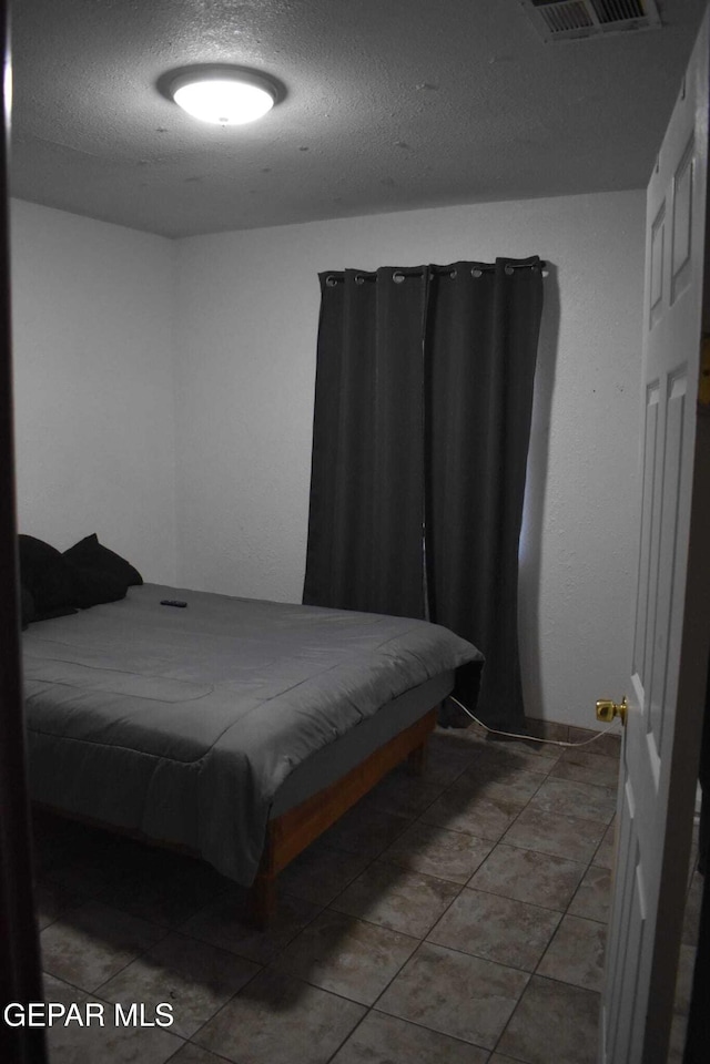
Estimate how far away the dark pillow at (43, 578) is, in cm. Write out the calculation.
Edge pixels: (25, 534), (42, 620)
Actual size ≈ 40.8 cm
Apparent size = √((42 - 25)² + (620 - 534)²) = 88 px
Focal length ≈ 810 px
Distance = focal length · actual size / apparent size = 810 · 40.8 / 88 = 375.5 cm
